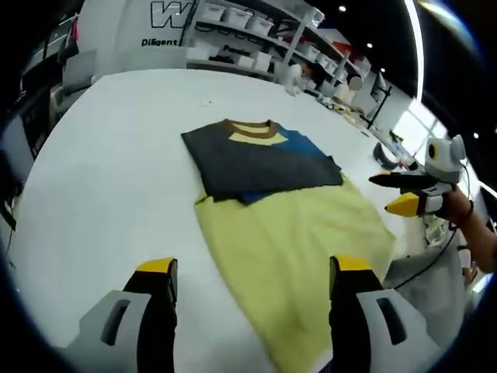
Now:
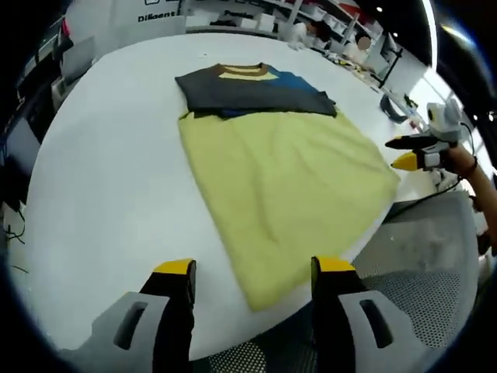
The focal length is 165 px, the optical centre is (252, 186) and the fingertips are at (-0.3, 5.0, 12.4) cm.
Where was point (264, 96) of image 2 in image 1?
[278, 170]
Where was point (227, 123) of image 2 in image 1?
[248, 211]
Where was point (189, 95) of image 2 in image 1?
[202, 166]
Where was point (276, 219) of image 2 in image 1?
[303, 307]
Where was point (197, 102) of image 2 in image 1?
[214, 181]
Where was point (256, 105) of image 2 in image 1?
[273, 184]
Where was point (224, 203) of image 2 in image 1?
[257, 305]
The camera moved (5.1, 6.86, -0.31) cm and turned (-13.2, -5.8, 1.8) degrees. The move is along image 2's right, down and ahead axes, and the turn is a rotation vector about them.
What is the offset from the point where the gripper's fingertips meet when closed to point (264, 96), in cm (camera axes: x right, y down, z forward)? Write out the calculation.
Match in image 1: (278, 170)
Lens distortion: significant, but it mostly cancels in the depth
With the camera's turn undone = (278, 170) rotated by (13.2, 5.8, -1.8) degrees = (296, 128)
Shift in x = 296 − 264 = 32 px
Pixels from centre = 296 − 252 = 44 px
Depth = (focal length × move right − pixels from centre × move ahead) / shift = (165 × 5.1 − 44 × (-0.31)) / 32 = (841.5 − (-13.64)) / 32 = 855.14 / 32 = 26.7 cm
Right of the camera ≈ 2.2 cm
Down from the camera ≈ -16.2 cm
From the fingertips = (right, down, depth) − fingertips = (2.2, -16.2, 26.7) − (-0.3, 5.0, 12.4) = (2.5, -21.2, 14.3) cm
Is that point where the fingertips would close? no
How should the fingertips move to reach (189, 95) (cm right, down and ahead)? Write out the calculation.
Match in image 1: (202, 166)
Lens distortion: too large to triangulate
Estimated depth ≈ 21.9 cm
Right of the camera ≈ -10.0 cm
Down from the camera ≈ -14.5 cm
From the fingertips = (right, down, depth) − fingertips = (-10.0, -14.5, 21.9) − (-0.3, 5.0, 12.4) = (-9.7, -19.5, 9.5) cm
Is that point where the fingertips would close? no
